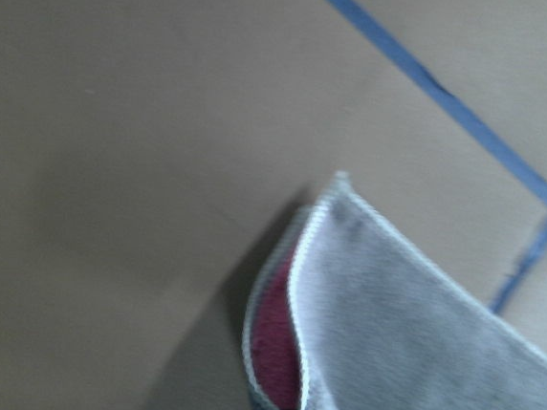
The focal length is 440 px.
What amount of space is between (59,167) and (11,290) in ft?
0.178

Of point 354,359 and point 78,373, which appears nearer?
point 78,373

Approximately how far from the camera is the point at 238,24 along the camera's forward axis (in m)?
0.205

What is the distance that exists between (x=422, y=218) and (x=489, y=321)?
6.7cm

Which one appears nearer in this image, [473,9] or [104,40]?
[104,40]

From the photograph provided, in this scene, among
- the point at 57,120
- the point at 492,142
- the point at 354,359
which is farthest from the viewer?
the point at 492,142

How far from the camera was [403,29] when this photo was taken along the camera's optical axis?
224 mm

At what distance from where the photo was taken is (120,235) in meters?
0.193

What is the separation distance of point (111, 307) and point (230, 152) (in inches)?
3.38

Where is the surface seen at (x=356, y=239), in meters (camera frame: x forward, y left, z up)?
(0.218, -0.040, -0.017)

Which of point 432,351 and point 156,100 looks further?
point 432,351

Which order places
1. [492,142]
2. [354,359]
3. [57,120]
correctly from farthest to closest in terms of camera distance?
[492,142] → [354,359] → [57,120]

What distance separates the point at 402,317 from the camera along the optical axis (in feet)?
0.728

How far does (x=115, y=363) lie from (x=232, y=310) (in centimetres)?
5.5

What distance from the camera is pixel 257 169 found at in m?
0.207

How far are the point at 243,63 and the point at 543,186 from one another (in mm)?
174

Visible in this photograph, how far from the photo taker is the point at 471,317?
0.232m

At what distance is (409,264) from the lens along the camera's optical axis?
22.4 centimetres

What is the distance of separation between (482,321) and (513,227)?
5.2 centimetres

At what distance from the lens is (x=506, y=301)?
0.237 meters

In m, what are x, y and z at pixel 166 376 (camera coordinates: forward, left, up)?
(0.197, 0.047, -0.076)

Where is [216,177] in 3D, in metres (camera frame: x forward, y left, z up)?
(0.203, 0.026, 0.013)

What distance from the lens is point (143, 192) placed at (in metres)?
0.195
